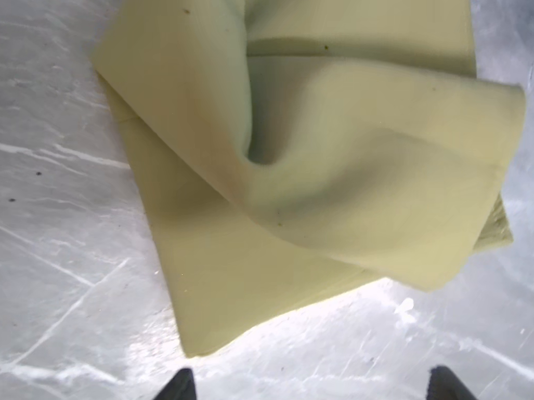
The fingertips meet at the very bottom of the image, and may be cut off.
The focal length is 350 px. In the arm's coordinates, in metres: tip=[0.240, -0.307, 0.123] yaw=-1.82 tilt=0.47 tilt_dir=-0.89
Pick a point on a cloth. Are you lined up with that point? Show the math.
Cloth: at (322, 138)
Spot straight below the gripper: (259, 277)
Error right in the image ~ 0.019 m
Error up in the image ~ 0.065 m
Image right, in the arm's axes = (cos(yaw), sin(yaw)) = (cos(-1.82), sin(-1.82)) = (-0.247, -0.969)
Image up, in the arm's axes = (-sin(yaw), cos(yaw)) = (0.969, -0.247)
Move = error right * image right + error up * image up = 0.019 * (-0.247, -0.969) + 0.065 * (0.969, -0.247) = (0.058, -0.034) m
New position = tip + move = (0.240, -0.307) + (0.058, -0.034) = (0.298, -0.341) m
Distance to move = sqrt(0.058**2 + (-0.034)**2) = 0.067 m
Lined up (within 0.02 m)? 0.067 >= 0.02, so no
